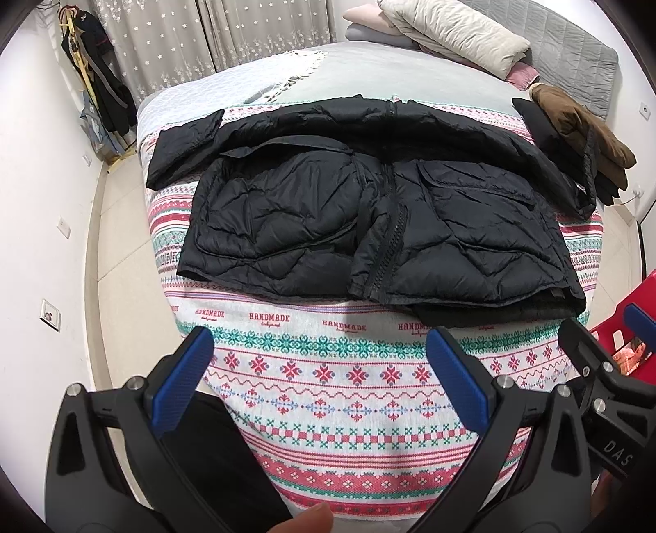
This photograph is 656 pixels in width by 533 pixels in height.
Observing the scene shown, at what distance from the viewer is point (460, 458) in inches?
5.01

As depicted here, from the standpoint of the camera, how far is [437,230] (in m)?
0.155

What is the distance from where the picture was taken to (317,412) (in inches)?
6.42

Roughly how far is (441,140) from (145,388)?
1.123ft

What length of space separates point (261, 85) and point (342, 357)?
0.838m

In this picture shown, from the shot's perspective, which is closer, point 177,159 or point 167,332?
point 177,159

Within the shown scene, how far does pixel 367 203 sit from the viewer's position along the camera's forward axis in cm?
16.6

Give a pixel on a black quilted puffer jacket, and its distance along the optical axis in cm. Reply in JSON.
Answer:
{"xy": [369, 213], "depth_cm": 16.3}

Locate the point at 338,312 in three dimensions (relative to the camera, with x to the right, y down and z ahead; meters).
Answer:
(0.014, 0.039, 0.198)

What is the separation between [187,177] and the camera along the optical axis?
300 millimetres

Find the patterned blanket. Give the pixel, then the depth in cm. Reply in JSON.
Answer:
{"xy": [340, 393], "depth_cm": 17.0}

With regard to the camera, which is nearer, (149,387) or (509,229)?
(149,387)

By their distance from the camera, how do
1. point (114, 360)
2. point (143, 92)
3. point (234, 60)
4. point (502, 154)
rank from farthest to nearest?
point (234, 60) > point (143, 92) > point (114, 360) > point (502, 154)

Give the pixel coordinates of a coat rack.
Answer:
(83, 67)

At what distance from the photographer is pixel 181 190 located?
289mm

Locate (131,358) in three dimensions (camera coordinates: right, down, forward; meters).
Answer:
(-0.649, 0.329, 0.643)

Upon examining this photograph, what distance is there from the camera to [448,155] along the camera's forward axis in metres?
0.266

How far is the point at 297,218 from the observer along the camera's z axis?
185 mm

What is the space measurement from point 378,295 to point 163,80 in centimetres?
220.3

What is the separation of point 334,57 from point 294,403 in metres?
1.275
